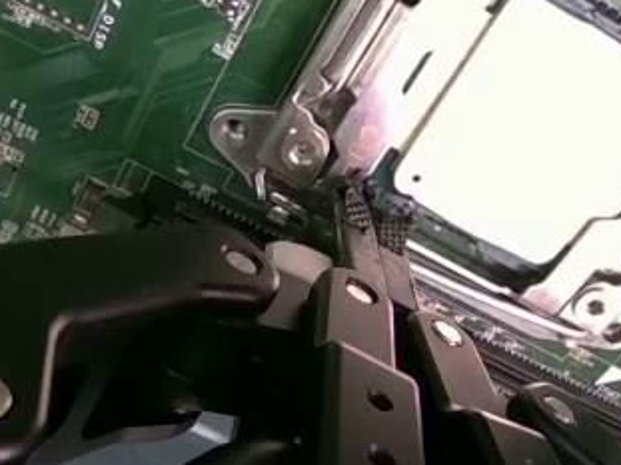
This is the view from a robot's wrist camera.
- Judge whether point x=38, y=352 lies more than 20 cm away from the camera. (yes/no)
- no
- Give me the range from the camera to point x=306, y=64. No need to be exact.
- 14 cm
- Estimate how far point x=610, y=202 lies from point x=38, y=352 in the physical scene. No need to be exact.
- 11 cm
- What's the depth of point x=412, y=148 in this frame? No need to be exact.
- 15 cm
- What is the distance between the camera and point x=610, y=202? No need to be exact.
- 15 cm
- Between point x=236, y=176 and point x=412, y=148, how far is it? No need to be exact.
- 4 cm
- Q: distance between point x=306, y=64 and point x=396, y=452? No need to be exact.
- 8 cm
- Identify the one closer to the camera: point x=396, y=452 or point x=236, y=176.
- point x=396, y=452
